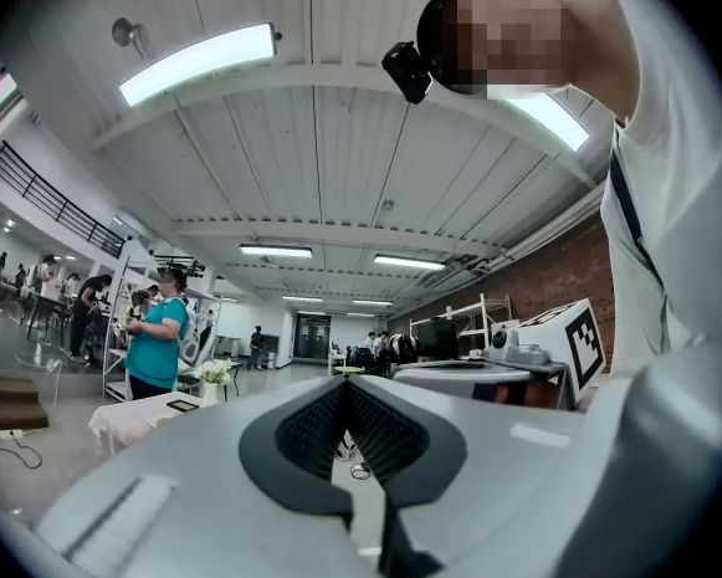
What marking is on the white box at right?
The white box has a black and white square marker pattern on it.
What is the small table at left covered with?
The small table at left is covered with a white cloth.
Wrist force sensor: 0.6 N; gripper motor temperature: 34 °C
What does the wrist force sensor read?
The wrist force sensor reads 0.6 N.
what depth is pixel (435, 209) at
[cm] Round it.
237 cm
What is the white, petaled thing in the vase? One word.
Flowers
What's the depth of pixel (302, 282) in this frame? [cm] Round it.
528 cm
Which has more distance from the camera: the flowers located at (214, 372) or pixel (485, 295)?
pixel (485, 295)
